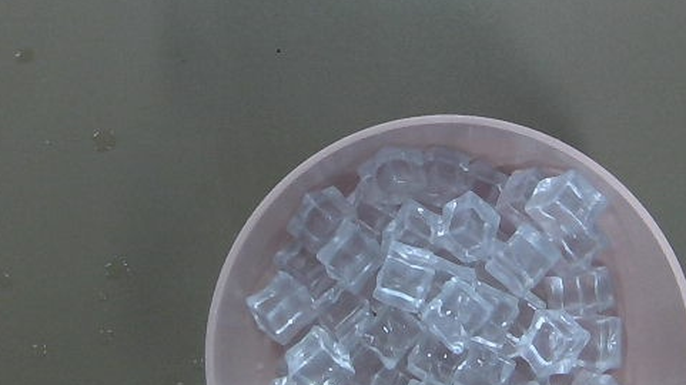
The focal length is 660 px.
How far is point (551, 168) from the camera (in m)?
0.285
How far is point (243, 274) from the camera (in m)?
0.288
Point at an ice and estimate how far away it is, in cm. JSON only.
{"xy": [280, 308], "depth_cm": 30.3}
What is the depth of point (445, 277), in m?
0.294
